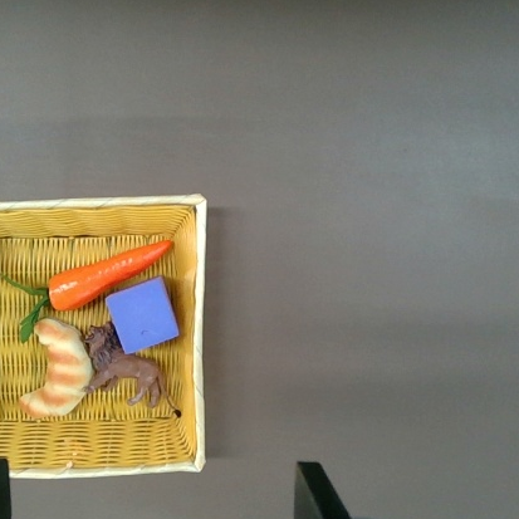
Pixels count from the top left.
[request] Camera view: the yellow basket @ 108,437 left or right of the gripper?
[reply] left
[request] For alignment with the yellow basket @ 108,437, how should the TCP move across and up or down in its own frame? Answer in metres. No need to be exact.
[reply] left by 0.08 metres, down by 0.15 metres
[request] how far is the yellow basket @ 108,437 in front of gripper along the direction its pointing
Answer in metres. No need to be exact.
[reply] 0.38 metres
